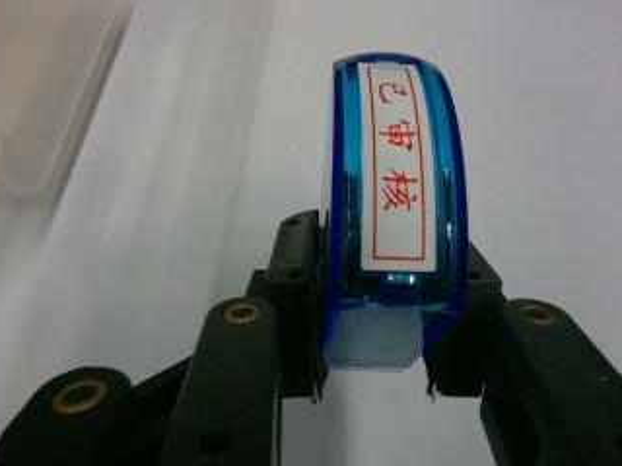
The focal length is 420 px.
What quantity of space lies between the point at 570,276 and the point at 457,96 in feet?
0.312

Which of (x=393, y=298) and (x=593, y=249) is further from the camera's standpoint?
(x=593, y=249)

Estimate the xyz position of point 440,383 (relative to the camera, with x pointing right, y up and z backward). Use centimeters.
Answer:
(2.6, -3.0, -8.4)

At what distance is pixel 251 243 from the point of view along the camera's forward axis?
0.161m

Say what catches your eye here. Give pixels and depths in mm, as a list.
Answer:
- blue stamp [395, 204]: 57 mm

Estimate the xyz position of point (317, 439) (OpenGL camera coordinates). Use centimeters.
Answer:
(0.2, -6.6, -13.5)

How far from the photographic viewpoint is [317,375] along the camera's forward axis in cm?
8.5

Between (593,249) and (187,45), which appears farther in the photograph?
(187,45)

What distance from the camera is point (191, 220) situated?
0.537 feet

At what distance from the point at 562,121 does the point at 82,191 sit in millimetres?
213

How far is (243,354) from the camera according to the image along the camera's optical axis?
6.4 cm

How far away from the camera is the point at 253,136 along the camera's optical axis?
181 mm

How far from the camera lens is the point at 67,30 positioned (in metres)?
0.200

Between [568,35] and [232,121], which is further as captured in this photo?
[568,35]

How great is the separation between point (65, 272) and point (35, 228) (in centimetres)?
2.2

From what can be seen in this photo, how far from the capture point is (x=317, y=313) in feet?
0.255

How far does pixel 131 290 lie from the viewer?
15.1 centimetres

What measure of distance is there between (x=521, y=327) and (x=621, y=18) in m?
0.248
